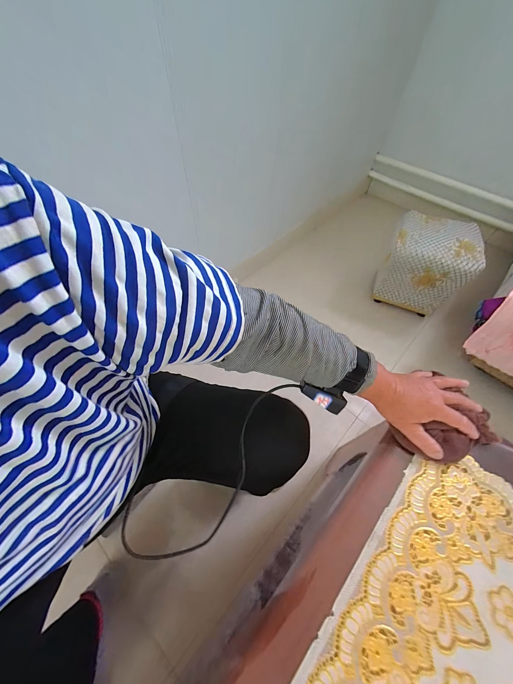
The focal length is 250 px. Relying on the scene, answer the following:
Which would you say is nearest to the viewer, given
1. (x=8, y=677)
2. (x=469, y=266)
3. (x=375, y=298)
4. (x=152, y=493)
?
(x=8, y=677)

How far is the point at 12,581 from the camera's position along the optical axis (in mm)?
232

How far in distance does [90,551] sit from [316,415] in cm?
74.7

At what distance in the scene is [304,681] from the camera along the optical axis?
9.87 inches

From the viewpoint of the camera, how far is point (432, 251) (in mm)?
916

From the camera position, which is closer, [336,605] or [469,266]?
[336,605]

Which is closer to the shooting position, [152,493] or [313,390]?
[313,390]

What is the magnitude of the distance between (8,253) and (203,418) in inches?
15.70

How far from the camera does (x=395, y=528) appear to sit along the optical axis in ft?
1.057

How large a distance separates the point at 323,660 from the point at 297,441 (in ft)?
0.809

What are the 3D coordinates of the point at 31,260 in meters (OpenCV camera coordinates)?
(-0.125, -0.045, 0.140)

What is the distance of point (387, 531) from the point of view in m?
0.319

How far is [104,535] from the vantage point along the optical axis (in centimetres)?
69.7

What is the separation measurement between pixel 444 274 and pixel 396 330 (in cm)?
26.4

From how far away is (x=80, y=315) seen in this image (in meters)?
0.167

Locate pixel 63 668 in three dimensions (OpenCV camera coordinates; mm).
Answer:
(-352, 597, 450)

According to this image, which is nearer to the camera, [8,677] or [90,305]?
[90,305]

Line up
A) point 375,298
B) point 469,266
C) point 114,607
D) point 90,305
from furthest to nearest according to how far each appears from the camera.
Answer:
1. point 375,298
2. point 469,266
3. point 114,607
4. point 90,305

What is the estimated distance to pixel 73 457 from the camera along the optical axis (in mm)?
224

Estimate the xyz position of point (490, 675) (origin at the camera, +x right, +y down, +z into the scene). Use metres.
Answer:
(0.241, 0.344, 0.255)

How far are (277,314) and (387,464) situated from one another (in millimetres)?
284

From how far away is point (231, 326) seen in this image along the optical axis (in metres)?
0.245

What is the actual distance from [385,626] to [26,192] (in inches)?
19.53
